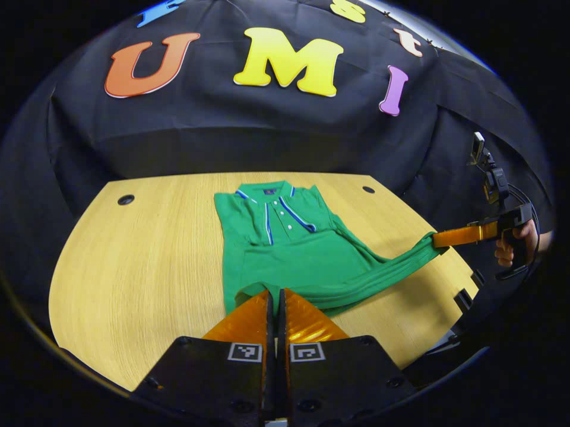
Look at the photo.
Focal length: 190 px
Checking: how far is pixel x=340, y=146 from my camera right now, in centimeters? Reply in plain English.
Pixel x=340, y=146 has a depth from the camera of 65.2 cm.
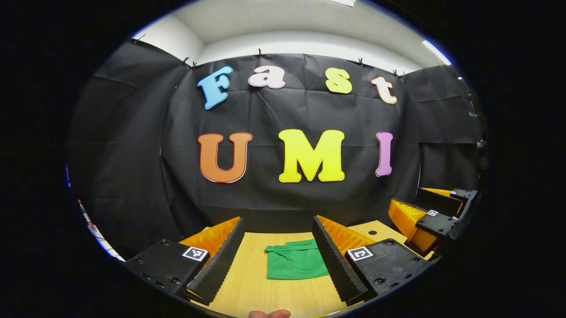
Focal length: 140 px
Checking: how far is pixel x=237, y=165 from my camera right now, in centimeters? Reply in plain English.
Pixel x=237, y=165 has a depth from the camera of 67.8 cm.
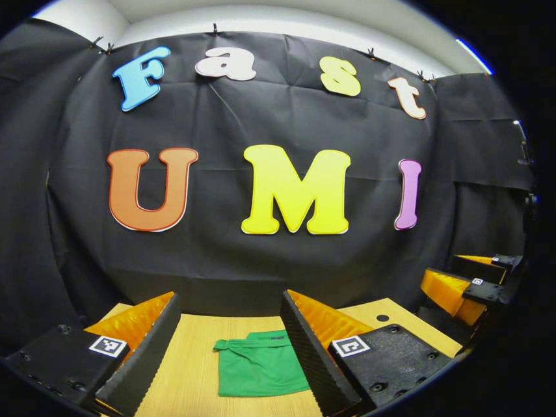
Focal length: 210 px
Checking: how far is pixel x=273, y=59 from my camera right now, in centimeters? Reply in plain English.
Pixel x=273, y=59 has a depth from the camera of 58.5 cm.
